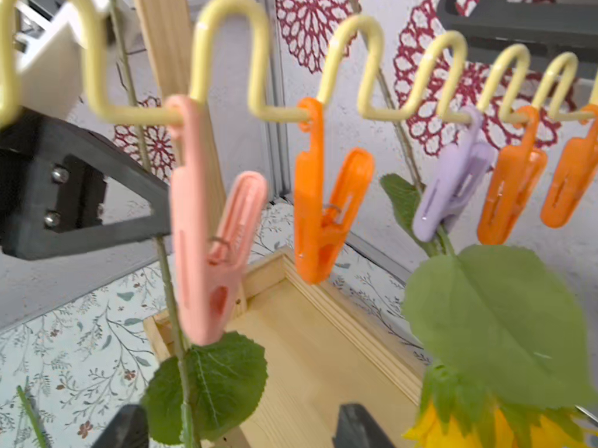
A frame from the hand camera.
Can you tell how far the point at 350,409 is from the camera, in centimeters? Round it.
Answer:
Estimated at 9 cm.
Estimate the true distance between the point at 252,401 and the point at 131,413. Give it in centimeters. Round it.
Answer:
approx 14 cm
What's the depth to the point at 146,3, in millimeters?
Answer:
It's about 332 mm away.
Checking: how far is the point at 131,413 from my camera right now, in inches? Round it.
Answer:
It's about 3 in away.
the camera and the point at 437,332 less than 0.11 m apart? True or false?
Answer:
False
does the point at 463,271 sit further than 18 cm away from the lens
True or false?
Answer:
True
